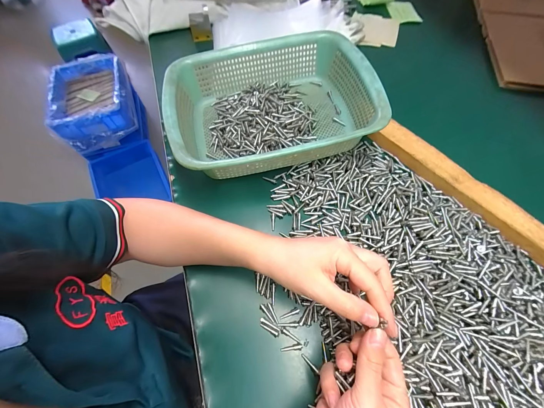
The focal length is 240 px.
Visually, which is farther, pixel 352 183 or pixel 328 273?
pixel 352 183

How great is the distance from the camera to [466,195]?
1.113ft

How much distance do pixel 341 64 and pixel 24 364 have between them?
0.474 metres

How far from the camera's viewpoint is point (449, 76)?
18.72 inches

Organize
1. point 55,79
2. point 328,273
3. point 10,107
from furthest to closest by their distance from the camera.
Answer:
1. point 10,107
2. point 55,79
3. point 328,273

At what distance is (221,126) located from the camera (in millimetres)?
401

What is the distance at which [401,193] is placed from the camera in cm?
34.5

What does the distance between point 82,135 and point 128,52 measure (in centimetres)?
59.2

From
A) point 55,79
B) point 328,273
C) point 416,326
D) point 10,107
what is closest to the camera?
point 328,273

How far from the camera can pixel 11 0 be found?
1433mm

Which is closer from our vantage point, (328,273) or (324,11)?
(328,273)

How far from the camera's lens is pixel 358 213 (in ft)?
1.142

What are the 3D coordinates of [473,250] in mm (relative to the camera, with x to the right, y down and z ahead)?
(248, 58, 300)

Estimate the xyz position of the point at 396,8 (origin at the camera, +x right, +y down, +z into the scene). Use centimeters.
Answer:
(30.4, -47.7, 59.3)

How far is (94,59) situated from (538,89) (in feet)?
4.738

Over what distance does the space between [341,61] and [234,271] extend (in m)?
0.358

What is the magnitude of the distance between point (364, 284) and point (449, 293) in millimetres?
163

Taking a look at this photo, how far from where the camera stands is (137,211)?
292 millimetres

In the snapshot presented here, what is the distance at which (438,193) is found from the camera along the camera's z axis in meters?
0.355

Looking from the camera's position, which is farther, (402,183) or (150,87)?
(150,87)

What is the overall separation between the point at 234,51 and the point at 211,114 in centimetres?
10.4

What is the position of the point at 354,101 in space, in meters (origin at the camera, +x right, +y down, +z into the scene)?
(0.131, -0.164, 0.386)

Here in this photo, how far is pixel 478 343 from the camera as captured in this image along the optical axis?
0.269 meters
